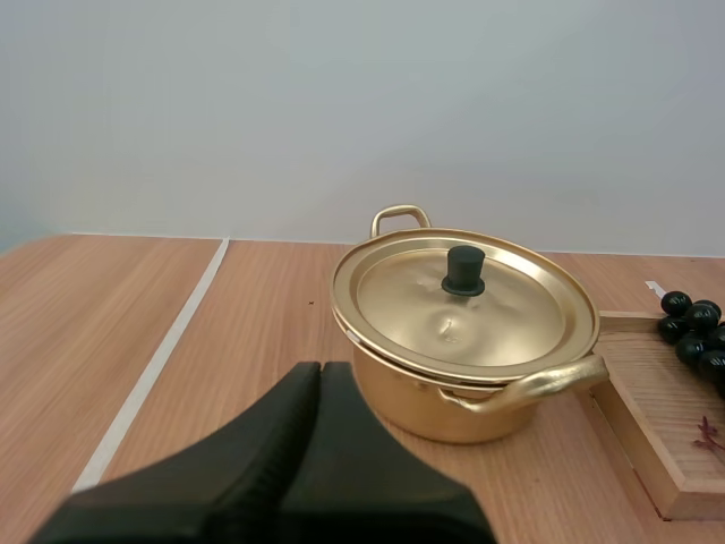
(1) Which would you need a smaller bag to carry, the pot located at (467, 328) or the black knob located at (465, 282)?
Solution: the black knob
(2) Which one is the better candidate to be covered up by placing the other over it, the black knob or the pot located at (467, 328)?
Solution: the black knob
